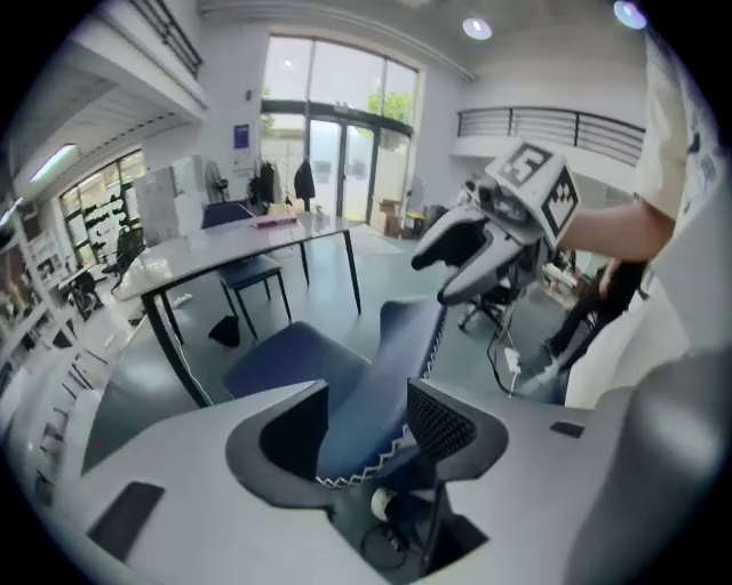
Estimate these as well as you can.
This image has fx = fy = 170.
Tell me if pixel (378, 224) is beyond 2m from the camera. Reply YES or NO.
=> YES.
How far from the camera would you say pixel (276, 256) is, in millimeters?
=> Its depth is about 2301mm.
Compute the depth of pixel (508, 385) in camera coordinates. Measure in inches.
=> Maybe 38in.
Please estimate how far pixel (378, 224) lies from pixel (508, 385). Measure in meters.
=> Best guess: 3.95m.
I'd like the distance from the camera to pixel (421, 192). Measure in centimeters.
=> Estimated at 392cm.
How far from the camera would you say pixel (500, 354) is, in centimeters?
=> Depth: 122cm.
